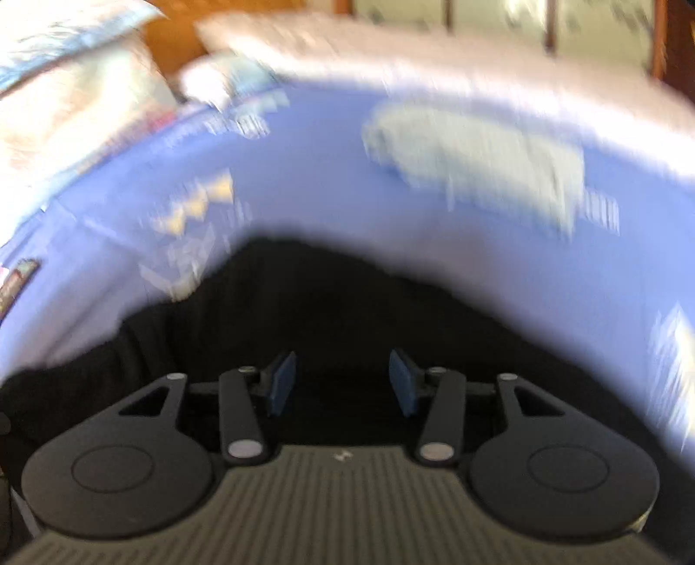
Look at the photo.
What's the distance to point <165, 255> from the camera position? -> Approximately 11.9 inches
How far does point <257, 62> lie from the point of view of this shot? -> Approximately 30.6 inches
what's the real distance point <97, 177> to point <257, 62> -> Approximately 22.7 inches
